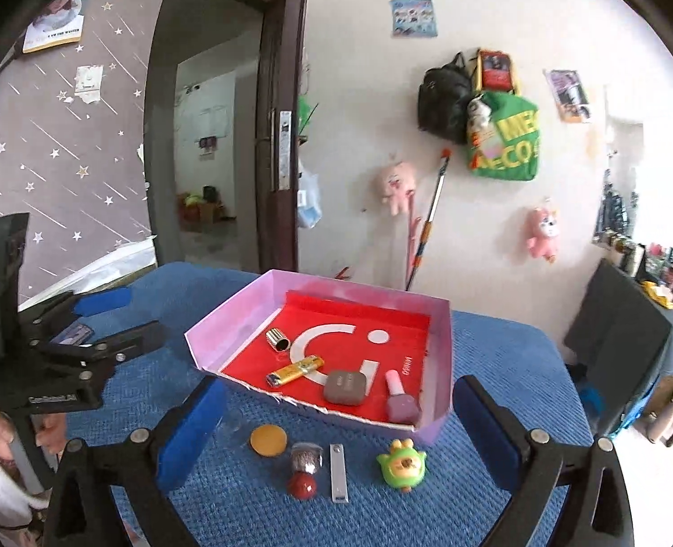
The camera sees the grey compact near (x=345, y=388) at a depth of 301 millimeters.
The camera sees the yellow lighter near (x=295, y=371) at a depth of 331 millimeters.
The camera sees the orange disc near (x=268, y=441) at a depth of 230 millimeters.
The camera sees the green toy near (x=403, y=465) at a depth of 194 millimeters.
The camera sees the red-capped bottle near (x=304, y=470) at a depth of 199 millimeters.
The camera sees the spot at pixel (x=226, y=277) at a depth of 610 millimeters.
